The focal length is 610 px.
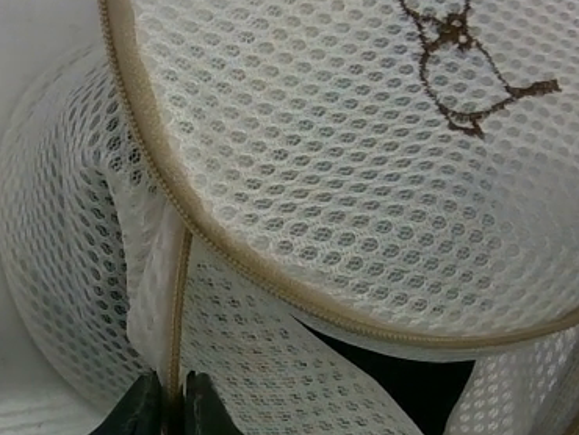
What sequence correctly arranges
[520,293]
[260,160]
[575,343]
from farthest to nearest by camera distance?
[575,343], [520,293], [260,160]

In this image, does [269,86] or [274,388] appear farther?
[274,388]

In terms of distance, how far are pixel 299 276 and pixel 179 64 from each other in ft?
0.157

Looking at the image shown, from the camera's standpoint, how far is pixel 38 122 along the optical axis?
0.201m

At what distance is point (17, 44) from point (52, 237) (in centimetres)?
7.5

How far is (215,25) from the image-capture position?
0.127 m

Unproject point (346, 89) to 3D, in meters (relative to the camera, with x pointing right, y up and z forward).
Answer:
(0.012, 0.028, 0.139)

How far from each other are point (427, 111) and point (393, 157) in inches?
0.62

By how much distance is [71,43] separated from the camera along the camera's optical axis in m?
0.224

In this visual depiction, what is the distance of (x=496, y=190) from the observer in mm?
150

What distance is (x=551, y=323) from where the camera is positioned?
0.147 m

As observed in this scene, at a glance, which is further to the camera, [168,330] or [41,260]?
[41,260]

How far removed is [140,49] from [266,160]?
1.28 inches

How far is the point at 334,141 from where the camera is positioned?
0.134 meters

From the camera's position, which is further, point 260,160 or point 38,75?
point 38,75

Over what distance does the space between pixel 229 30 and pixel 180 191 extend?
0.037 meters

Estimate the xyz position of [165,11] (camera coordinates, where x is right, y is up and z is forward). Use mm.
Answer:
(-25, 40, 122)

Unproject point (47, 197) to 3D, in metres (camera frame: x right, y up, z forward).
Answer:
(-0.075, 0.006, 0.183)

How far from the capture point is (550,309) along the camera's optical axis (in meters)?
0.150

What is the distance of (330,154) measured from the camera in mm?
135

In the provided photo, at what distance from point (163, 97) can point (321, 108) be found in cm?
3.6

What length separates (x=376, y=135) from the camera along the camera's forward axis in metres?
0.139

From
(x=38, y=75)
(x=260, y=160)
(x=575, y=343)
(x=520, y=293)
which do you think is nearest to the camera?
(x=260, y=160)
